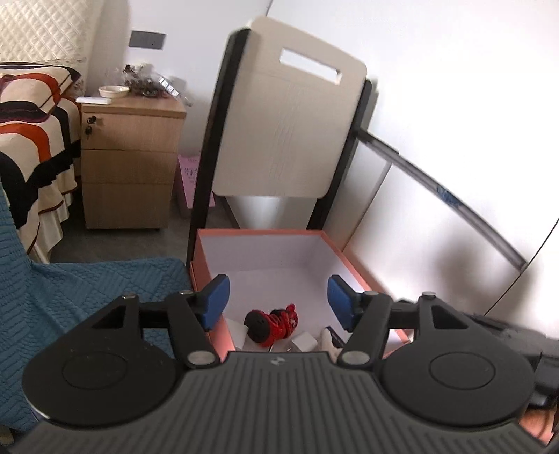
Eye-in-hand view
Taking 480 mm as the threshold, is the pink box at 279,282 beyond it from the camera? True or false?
true
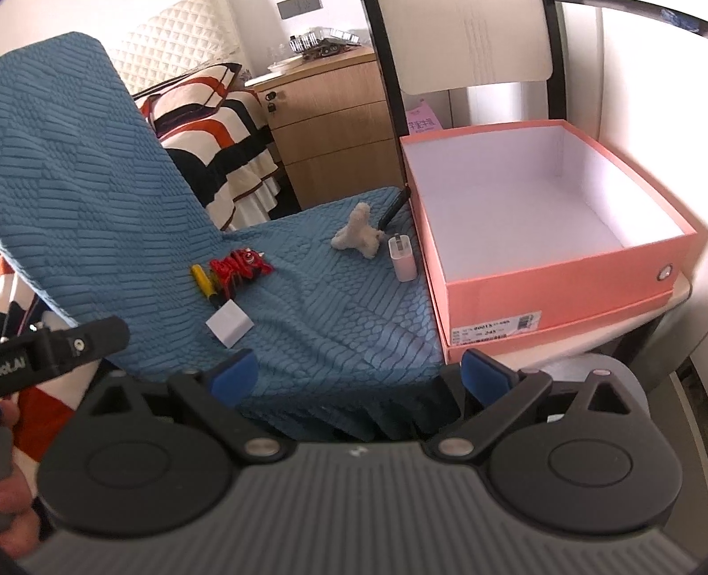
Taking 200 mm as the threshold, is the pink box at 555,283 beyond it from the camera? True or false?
true
